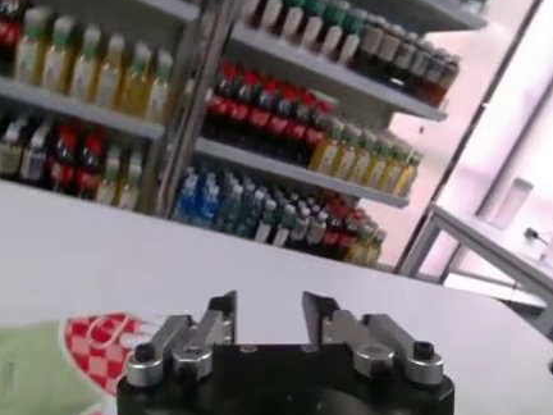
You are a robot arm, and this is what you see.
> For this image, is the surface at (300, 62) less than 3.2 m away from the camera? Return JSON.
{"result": true}
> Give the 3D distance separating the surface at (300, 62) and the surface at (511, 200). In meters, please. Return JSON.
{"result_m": 0.92}
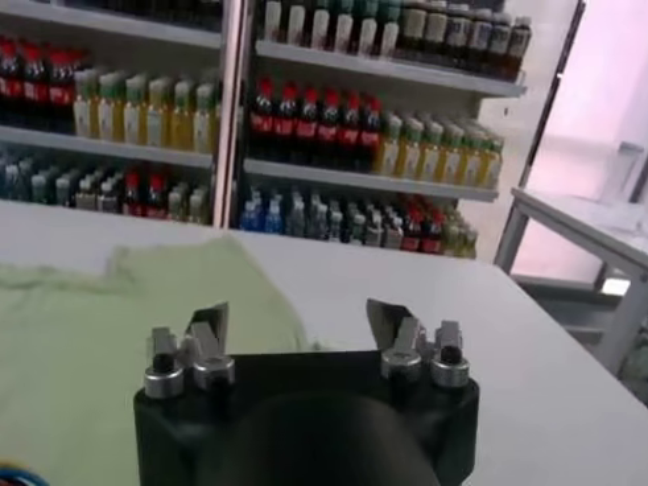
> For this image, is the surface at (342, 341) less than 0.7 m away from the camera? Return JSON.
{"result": true}
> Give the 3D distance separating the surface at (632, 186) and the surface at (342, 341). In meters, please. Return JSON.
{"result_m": 2.45}
